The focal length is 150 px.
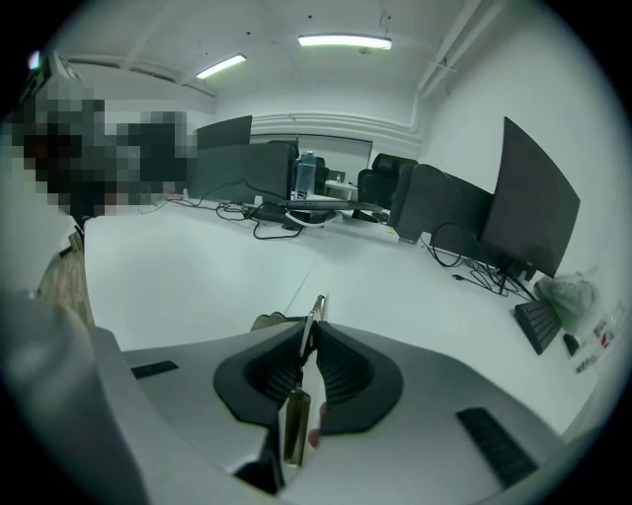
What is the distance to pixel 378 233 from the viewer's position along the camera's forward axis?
1.428 feet

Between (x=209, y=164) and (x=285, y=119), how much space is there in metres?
3.232

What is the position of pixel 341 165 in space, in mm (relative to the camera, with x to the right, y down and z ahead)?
(551, -1939, 3125)

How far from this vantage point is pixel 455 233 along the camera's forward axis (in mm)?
387

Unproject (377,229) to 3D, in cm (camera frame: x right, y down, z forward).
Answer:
(19.4, -6.5, 45.4)

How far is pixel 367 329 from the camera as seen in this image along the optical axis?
0.181m

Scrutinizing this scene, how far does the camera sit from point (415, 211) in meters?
0.411

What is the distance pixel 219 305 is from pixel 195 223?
0.380 m

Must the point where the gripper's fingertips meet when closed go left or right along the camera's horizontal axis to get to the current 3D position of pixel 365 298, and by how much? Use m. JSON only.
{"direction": "right", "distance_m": 0.088}

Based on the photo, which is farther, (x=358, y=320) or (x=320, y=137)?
(x=320, y=137)

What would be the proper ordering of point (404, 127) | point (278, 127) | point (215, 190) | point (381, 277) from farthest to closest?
point (278, 127) > point (404, 127) > point (215, 190) > point (381, 277)

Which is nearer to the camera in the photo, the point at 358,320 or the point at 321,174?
the point at 358,320

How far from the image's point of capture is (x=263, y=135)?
10.542ft

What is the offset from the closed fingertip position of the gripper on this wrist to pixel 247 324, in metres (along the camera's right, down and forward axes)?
(-0.082, 0.044, 0.062)

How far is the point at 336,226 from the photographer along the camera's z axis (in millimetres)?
451

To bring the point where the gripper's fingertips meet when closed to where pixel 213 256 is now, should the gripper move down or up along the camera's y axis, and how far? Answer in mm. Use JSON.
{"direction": "up", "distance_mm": 37}

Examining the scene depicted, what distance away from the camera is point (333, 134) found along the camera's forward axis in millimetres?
2810

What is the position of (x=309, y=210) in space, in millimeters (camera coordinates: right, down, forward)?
(-27, -138, 516)

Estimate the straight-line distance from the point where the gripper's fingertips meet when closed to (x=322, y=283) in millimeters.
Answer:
149

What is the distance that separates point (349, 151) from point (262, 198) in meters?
3.257

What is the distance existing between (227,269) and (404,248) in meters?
0.475

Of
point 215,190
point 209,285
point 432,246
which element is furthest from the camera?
point 215,190

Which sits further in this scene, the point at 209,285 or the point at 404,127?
the point at 404,127

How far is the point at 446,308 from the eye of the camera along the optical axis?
22.0cm

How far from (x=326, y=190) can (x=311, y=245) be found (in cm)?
272.4

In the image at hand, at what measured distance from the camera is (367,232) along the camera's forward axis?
441mm

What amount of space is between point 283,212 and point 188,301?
0.375 m
